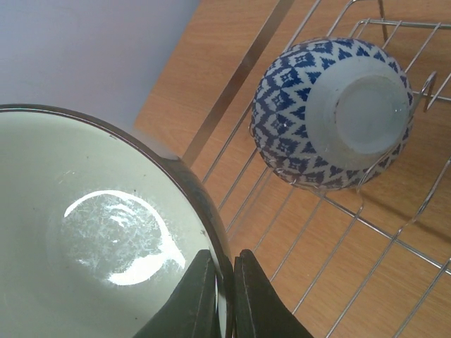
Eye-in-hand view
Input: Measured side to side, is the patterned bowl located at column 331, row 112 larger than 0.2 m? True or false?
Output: False
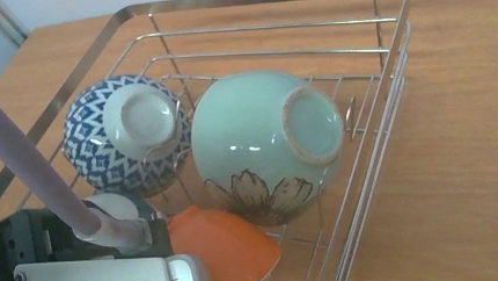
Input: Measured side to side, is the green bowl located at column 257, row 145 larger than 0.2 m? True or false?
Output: False
